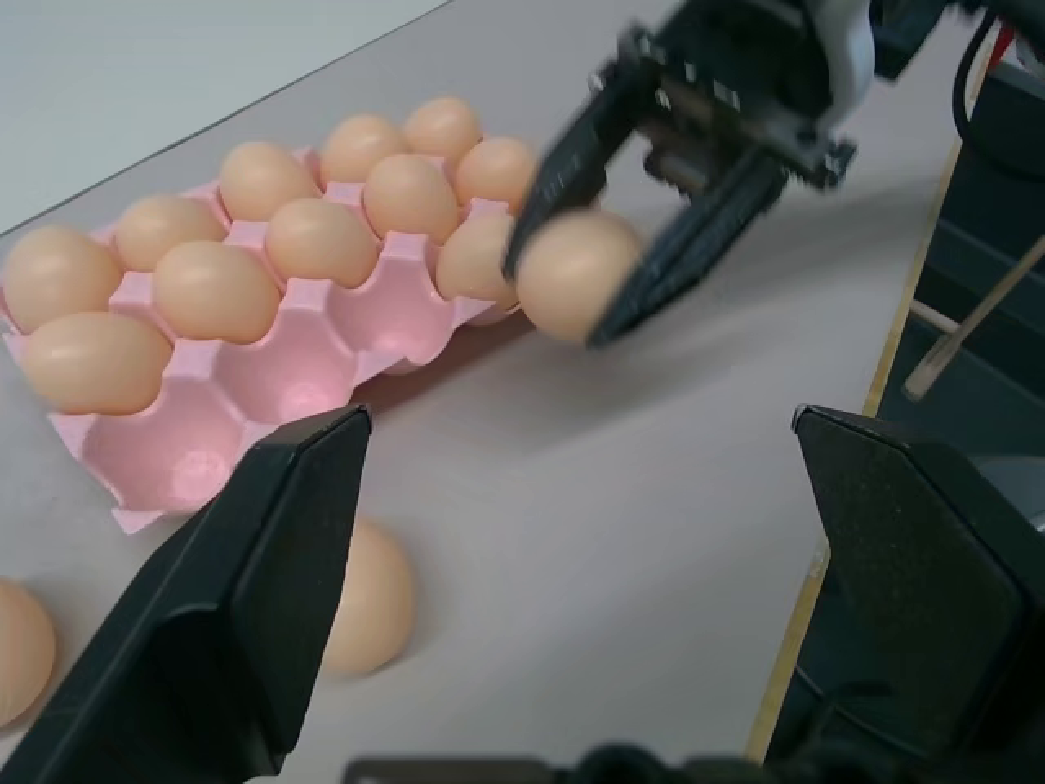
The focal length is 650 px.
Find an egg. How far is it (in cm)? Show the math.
Position in the image: (575, 265)
Edge pixels: (534, 325), (610, 212)
Size in pixels = √((610 − 534)² + (325 − 212)²) = 136 px
Actual size ≈ 4.1 cm
Depth = focal length × actual size / size in pixels = 650 × 4.1 / 136 = 19.6 cm
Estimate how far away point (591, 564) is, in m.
0.22
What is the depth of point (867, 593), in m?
0.08
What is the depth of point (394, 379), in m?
0.27
